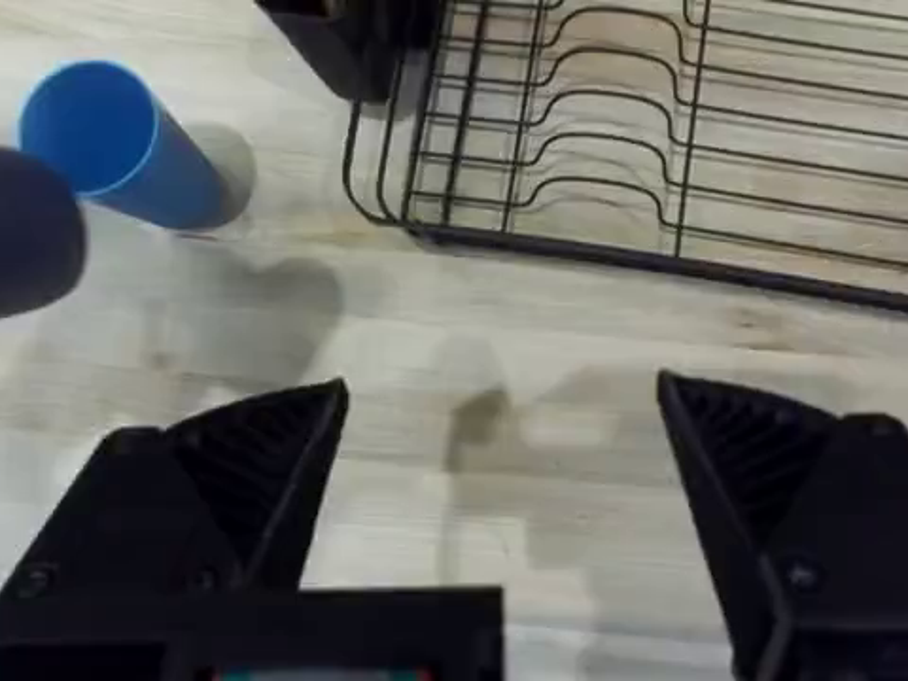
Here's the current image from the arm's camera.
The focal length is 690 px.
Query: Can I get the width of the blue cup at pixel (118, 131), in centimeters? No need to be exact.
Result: 6 cm
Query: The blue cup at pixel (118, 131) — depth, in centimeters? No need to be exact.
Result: 43 cm
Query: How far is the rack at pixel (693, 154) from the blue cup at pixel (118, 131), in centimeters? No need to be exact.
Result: 36 cm
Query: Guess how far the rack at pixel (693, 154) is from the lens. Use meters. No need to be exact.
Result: 0.45 m
